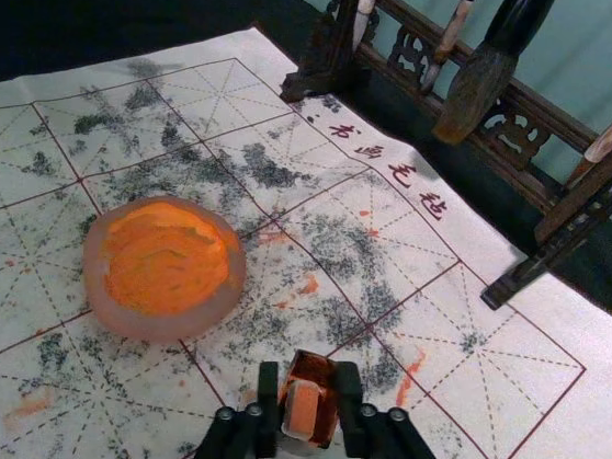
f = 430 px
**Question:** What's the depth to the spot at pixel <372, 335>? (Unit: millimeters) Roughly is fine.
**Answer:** Maybe 263 millimetres.

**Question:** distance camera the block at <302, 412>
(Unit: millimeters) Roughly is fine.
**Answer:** Estimated at 147 millimetres.

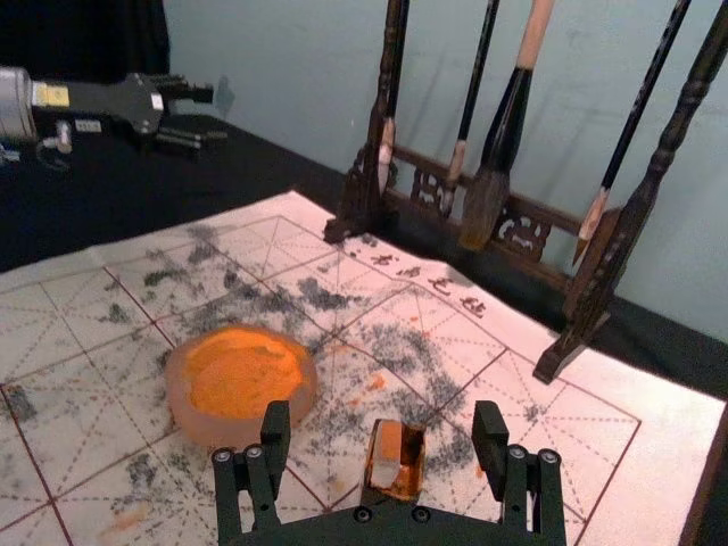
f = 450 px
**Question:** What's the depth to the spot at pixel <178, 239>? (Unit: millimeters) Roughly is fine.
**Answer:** Maybe 452 millimetres.

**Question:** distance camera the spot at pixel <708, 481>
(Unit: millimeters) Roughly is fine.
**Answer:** Estimated at 263 millimetres.

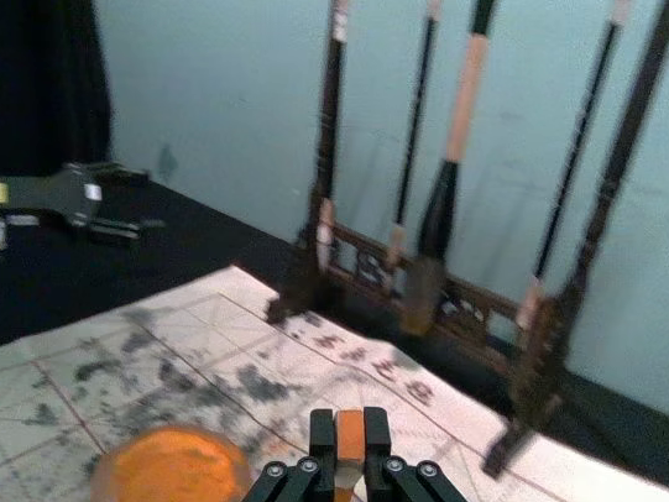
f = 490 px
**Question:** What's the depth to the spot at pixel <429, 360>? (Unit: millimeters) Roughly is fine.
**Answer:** Maybe 450 millimetres.

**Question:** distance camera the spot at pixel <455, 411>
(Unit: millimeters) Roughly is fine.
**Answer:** Estimated at 392 millimetres.

